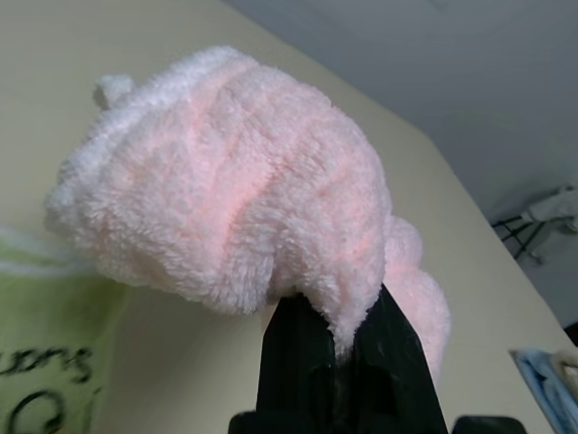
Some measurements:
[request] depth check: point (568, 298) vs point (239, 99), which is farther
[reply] point (568, 298)
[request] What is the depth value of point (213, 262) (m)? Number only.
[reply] 0.085
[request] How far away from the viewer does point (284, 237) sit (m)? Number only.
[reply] 0.087
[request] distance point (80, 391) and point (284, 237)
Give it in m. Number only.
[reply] 0.138
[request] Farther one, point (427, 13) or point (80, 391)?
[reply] point (427, 13)
